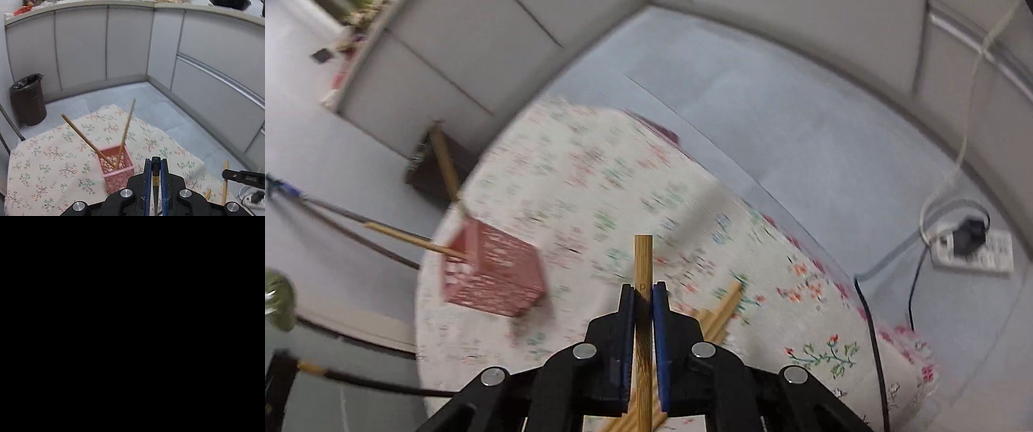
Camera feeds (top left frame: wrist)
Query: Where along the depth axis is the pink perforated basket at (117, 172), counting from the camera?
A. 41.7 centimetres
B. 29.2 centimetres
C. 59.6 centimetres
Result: B
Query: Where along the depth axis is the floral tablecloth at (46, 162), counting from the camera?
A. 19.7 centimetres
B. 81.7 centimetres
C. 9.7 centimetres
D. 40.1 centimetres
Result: D
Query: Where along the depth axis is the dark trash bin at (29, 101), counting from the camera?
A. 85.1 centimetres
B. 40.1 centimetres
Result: A
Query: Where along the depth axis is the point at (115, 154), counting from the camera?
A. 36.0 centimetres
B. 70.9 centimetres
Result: A
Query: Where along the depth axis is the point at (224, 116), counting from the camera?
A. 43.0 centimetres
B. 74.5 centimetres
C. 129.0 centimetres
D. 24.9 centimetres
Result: B
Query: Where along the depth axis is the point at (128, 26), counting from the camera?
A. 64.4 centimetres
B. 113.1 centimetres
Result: B
